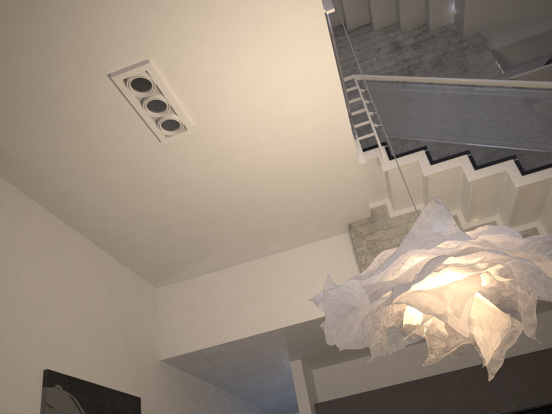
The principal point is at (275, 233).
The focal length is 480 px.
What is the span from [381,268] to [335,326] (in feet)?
1.27

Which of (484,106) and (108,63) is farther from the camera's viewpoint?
(484,106)

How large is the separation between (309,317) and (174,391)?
168 centimetres

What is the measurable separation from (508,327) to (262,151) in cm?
237

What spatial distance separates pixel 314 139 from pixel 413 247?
216 centimetres

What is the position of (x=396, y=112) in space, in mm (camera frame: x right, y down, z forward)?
(1060, -1058, 4198)

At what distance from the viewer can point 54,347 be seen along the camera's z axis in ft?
11.3

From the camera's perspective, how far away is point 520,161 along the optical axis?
15.2 feet

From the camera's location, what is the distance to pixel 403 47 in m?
5.72

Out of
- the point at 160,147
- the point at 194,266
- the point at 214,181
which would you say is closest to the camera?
the point at 160,147

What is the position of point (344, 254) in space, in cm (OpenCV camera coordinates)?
(70, 22, 490)

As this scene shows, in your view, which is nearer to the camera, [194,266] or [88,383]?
[88,383]

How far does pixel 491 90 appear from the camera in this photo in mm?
4022

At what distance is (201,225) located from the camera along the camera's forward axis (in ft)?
14.5

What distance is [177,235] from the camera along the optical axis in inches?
177

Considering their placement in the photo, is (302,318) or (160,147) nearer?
(160,147)

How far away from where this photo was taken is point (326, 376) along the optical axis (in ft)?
20.5

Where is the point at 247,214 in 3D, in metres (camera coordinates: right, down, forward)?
(-0.27, -0.17, 4.39)

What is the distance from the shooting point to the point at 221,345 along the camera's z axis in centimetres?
487

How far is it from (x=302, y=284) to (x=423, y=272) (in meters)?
3.32

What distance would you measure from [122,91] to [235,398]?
16.6 feet

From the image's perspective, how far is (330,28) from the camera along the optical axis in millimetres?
3125

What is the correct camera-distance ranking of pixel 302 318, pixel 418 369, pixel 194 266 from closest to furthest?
pixel 302 318
pixel 194 266
pixel 418 369
